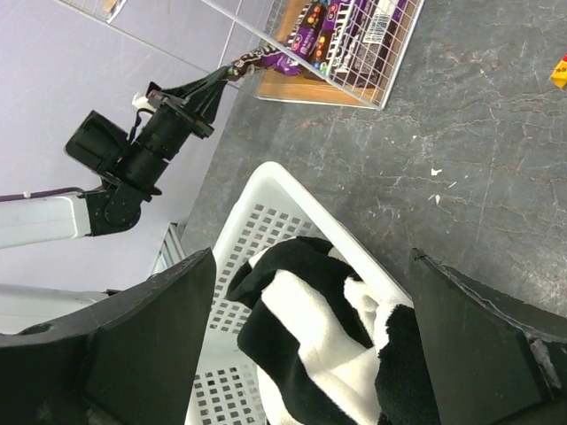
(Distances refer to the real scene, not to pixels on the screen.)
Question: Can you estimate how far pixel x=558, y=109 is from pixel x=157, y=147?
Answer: 18.0 in

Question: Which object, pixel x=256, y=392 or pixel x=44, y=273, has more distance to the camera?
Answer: Pixel x=44, y=273

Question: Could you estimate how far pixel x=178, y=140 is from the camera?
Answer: 21.3 in

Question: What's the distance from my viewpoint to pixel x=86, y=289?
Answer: 33.9 in

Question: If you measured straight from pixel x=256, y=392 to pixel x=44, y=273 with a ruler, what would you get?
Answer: 23.7 in

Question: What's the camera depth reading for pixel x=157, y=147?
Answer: 20.9 in

